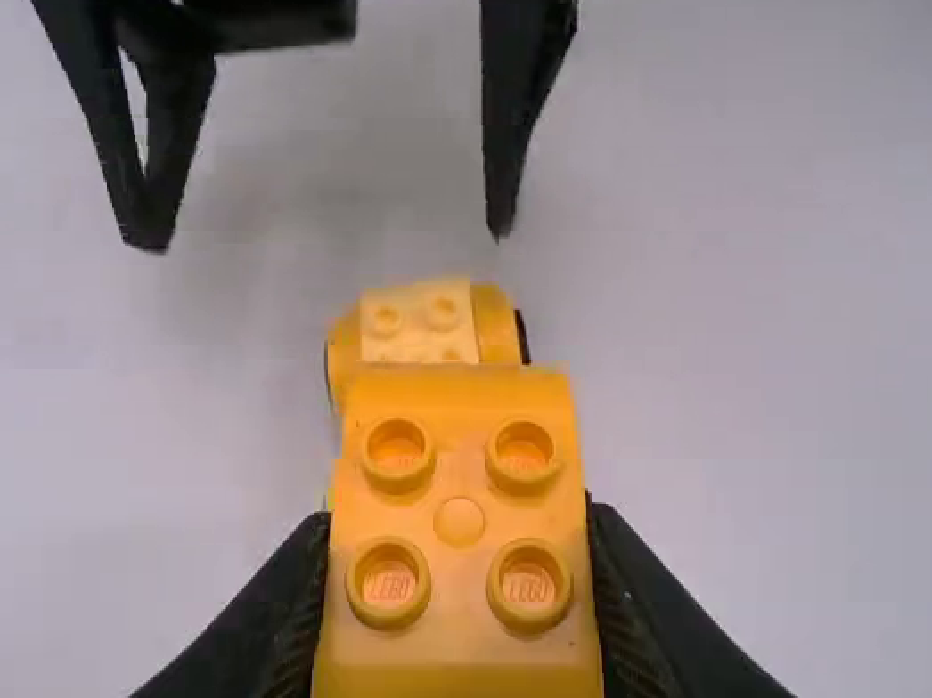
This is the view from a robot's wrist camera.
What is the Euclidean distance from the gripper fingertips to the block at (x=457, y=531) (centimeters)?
about 1.3 centimeters

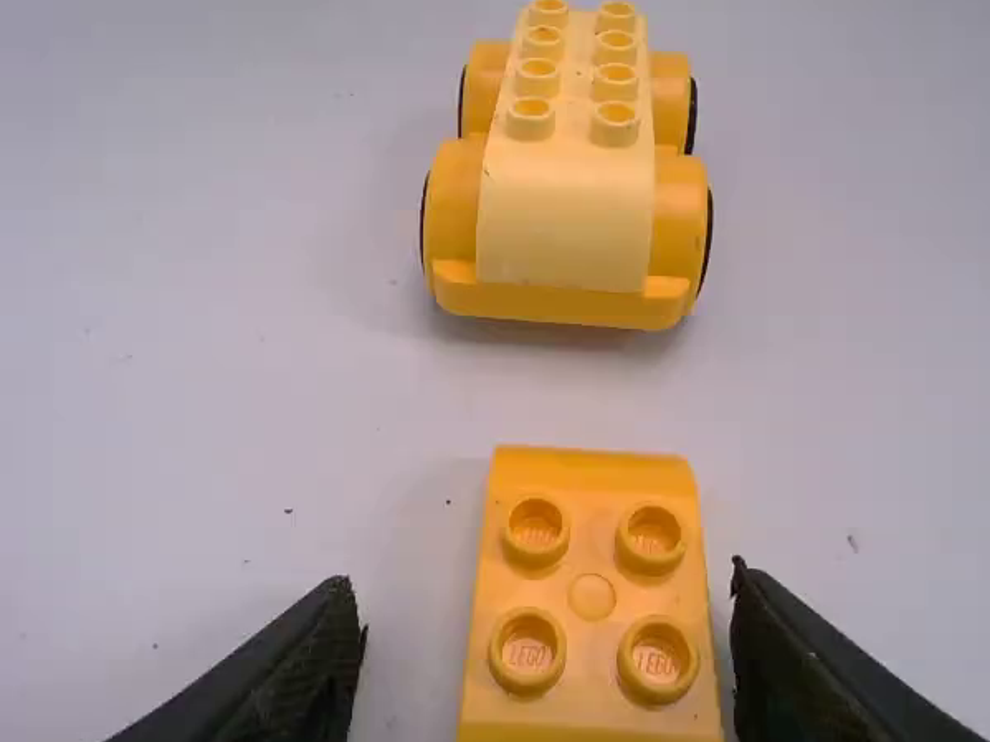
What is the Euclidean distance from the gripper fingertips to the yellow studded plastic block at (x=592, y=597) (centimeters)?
about 1.2 centimeters

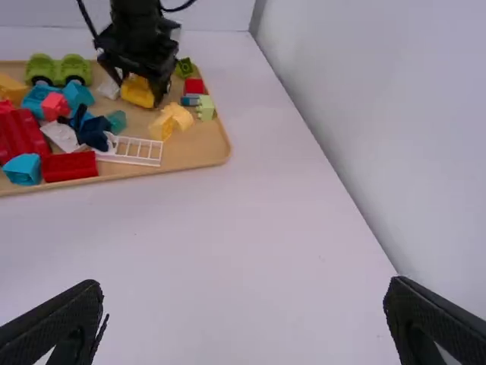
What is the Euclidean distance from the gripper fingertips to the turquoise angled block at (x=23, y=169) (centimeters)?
about 38.4 centimeters

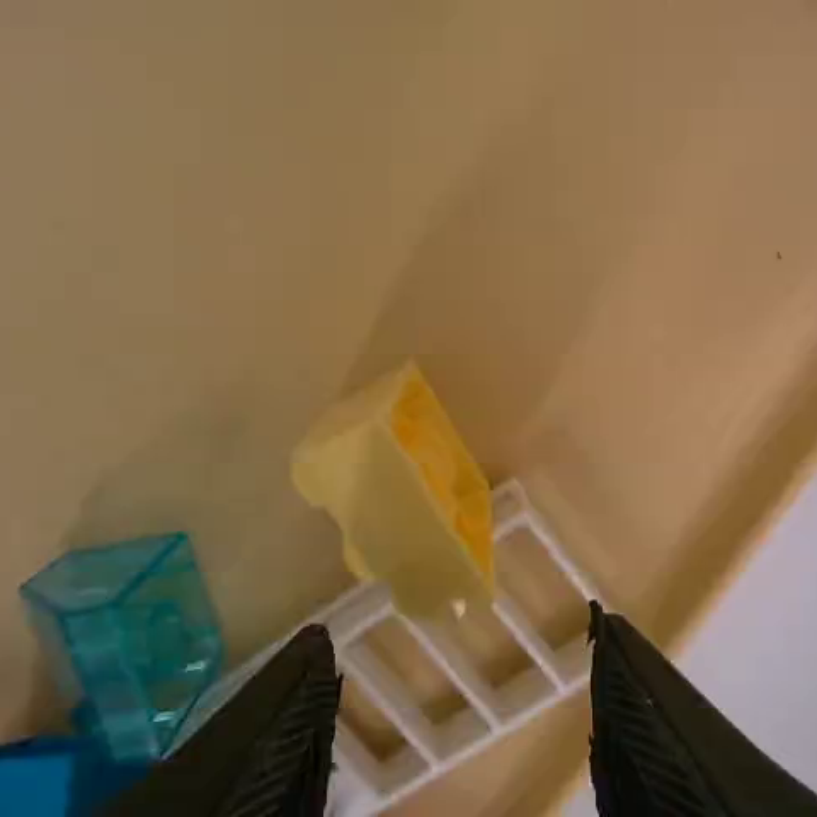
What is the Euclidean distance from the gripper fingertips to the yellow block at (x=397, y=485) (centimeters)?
about 2.7 centimeters

